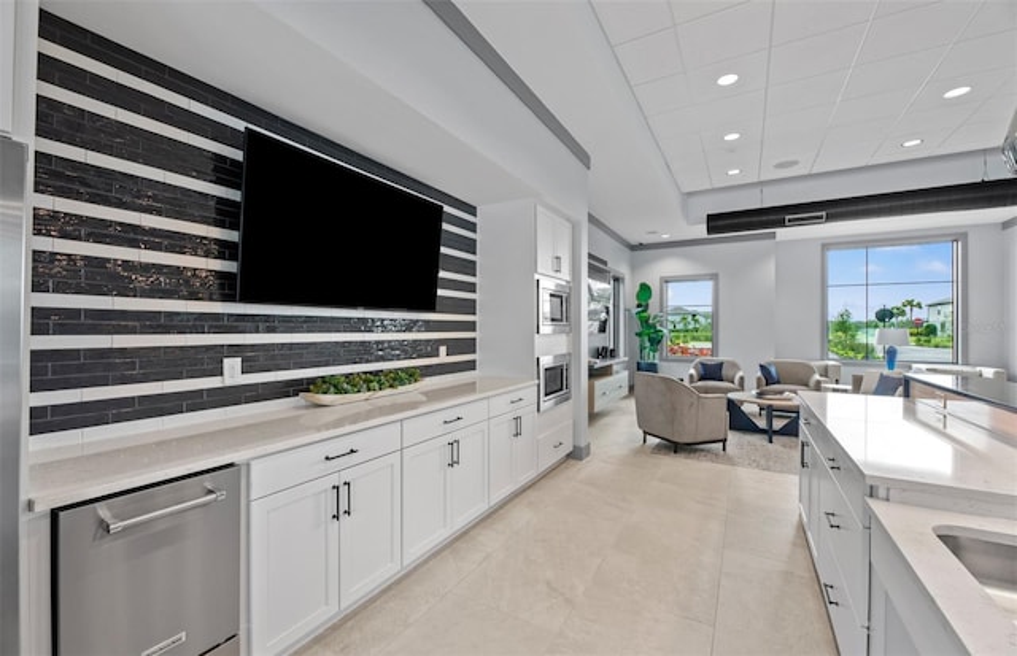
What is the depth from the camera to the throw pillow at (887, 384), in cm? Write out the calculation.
Edges: (875, 384), (903, 384)
Actual span across the line of sight ≈ 27.5 cm
Apparent span = 903 − 875 = 28 px
Focal length ≈ 440 px
Distance from the camera = focal length × actual span / apparent span = 440 × 27.5 / 28 = 432.1 cm
